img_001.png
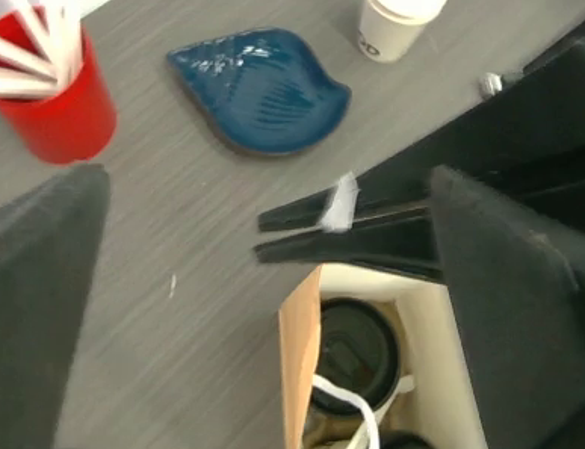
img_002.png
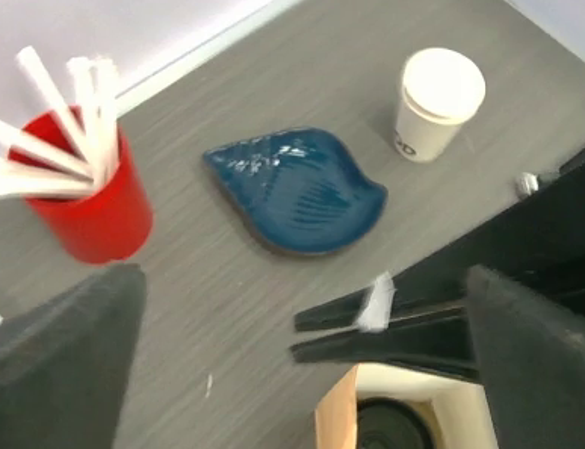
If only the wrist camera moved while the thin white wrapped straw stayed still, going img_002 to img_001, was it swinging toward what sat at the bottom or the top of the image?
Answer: The bottom
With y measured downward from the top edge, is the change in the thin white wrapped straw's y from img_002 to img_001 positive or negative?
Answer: Negative
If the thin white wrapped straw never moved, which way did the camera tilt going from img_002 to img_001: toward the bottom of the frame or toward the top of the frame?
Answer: Toward the bottom of the frame
